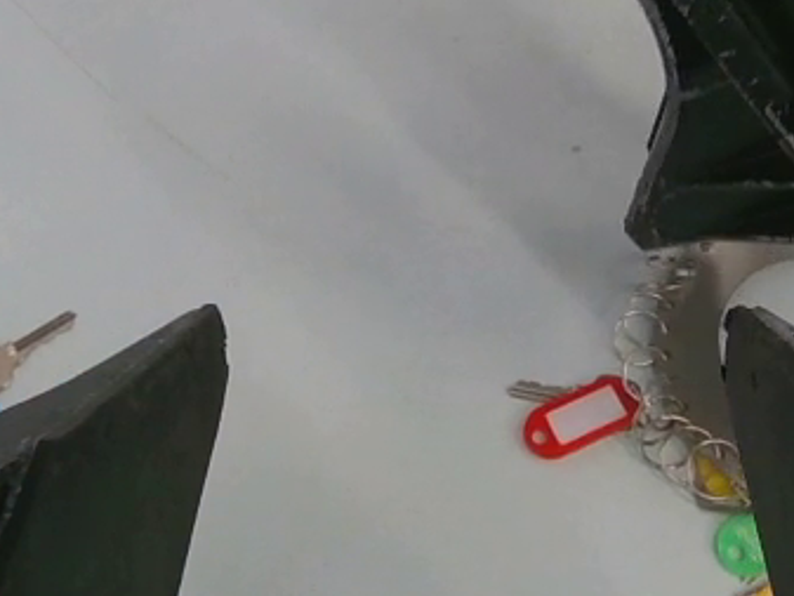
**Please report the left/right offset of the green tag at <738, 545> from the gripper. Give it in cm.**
Right: 9.8 centimetres.

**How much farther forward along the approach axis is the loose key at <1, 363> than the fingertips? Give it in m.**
0.119 metres.

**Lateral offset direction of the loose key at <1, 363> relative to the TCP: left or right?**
Left.

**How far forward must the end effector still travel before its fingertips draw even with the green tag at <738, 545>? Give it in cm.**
4.3 centimetres.

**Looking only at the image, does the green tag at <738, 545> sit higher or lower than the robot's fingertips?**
Lower.

